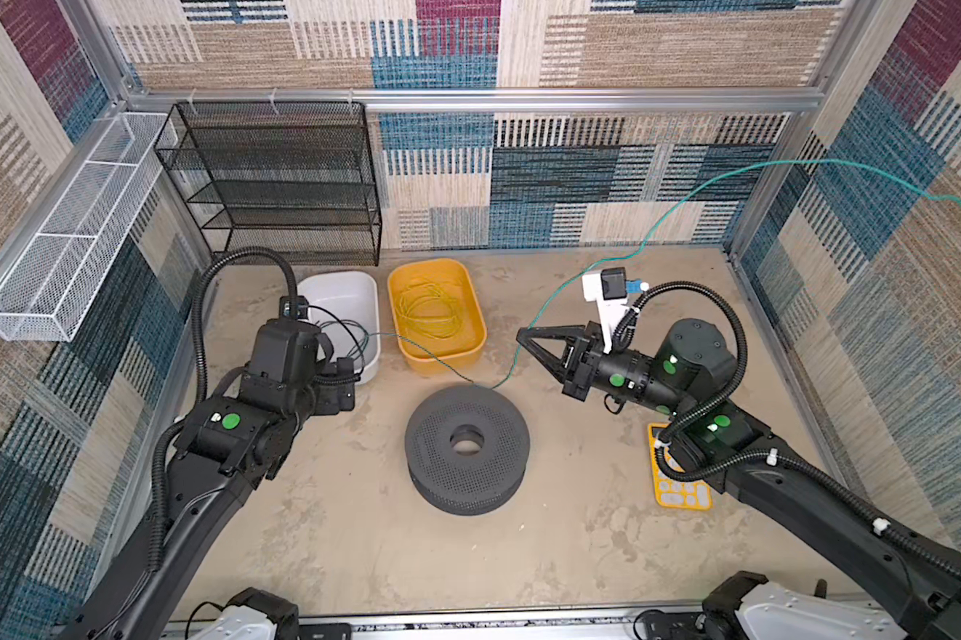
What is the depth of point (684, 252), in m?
1.271
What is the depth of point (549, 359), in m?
0.666
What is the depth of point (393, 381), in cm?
103.5
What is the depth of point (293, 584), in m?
0.801
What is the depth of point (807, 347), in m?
1.044
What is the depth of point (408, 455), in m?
0.859
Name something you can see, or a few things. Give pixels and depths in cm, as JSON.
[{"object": "black wire shelf rack", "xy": [275, 183], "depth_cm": 113.0}, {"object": "white wire mesh basket", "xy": [46, 297], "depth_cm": 70.9}]
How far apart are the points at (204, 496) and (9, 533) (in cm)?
45.0
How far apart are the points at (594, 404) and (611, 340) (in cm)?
41.6
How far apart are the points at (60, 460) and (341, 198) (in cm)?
67.2
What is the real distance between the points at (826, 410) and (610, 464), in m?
0.429
